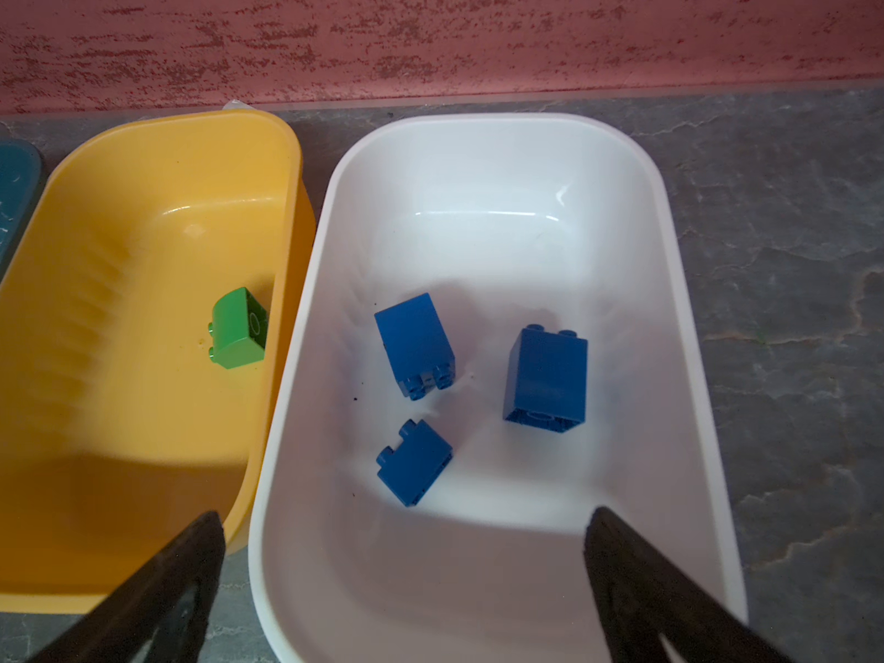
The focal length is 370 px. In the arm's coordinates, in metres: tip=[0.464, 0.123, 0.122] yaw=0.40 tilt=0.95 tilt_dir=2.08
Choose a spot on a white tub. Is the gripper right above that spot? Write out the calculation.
White tub: at (478, 172)
Going straight down, the gripper lands at: (425, 529)
Gap right in the picture ≈ 0.042 m
Gap up in the picture ≈ 0.182 m
Picture right, in the arm's axes = (cos(yaw), sin(yaw)) = (cos(0.40), sin(0.40)) = (0.921, 0.389)
Picture up, in the arm's axes = (-sin(yaw), cos(yaw)) = (-0.389, 0.921)
Move = gap right × picture right + gap up × picture up = 0.042 × (0.921, 0.389) + 0.182 × (-0.389, 0.921) = (-0.032, 0.184) m
New position = tip + move = (0.464, 0.123) + (-0.032, 0.184) = (0.432, 0.307) m
Length of the move = √((-0.032)² + 0.184²) = 0.187 m
Lined up (within 0.02 m)? 0.187 ≥ 0.02, so no
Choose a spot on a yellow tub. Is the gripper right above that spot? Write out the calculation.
Yellow tub: at (133, 287)
Going straight down, the gripper lands at: (425, 529)
Gap right in the picture ≈ -0.202 m
Gap up in the picture ≈ 0.144 m
Picture right, in the arm's axes = (cos(yaw), sin(yaw)) = (cos(0.40), sin(0.40)) = (0.921, 0.389)
Picture up, in the arm's axes = (-sin(yaw), cos(yaw)) = (-0.389, 0.921)
Move = gap right × picture right + gap up × picture up = -0.202 × (0.921, 0.389) + 0.144 × (-0.389, 0.921) = (-0.242, 0.054) m
New position = tip + move = (0.464, 0.123) + (-0.242, 0.054) = (0.222, 0.177) m
Length of the move = √((-0.242)² + 0.054²) = 0.248 m
Lined up (within 0.02 m)? 0.248 ≥ 0.02, so no
